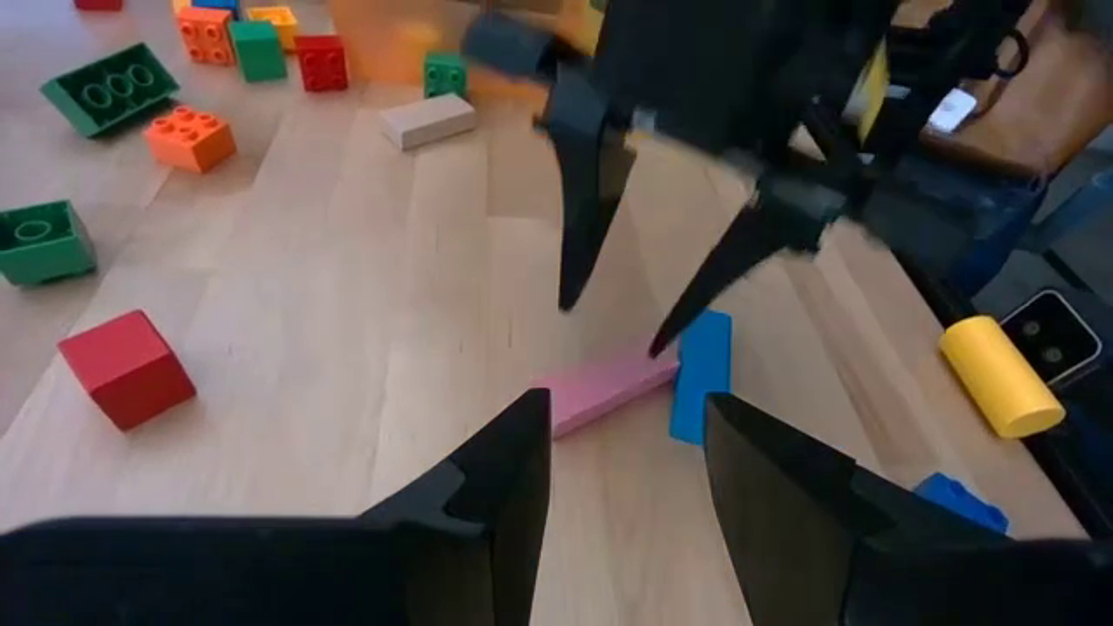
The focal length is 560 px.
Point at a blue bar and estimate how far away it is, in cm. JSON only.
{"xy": [699, 372], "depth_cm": 27.2}
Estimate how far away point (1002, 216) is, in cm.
93.0
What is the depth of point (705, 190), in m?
0.404
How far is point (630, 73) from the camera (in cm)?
14.7
